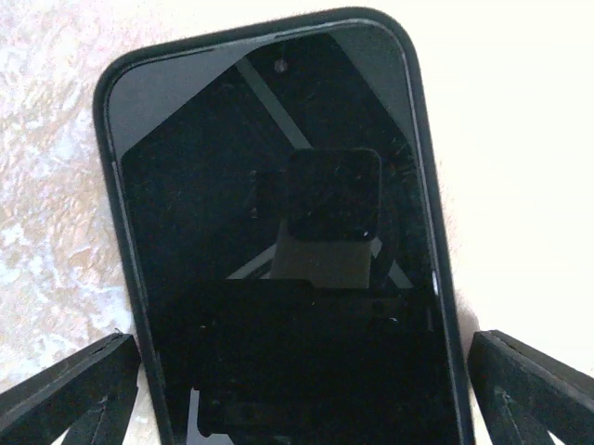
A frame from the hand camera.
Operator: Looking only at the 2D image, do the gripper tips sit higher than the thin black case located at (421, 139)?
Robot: no
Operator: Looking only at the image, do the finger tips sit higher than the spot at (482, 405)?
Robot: yes
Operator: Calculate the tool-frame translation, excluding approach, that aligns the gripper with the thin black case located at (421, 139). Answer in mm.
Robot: right 28 mm, up 53 mm
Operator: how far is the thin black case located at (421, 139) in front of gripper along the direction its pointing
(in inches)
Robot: 0.5 in
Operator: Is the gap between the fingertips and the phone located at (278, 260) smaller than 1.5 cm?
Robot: no
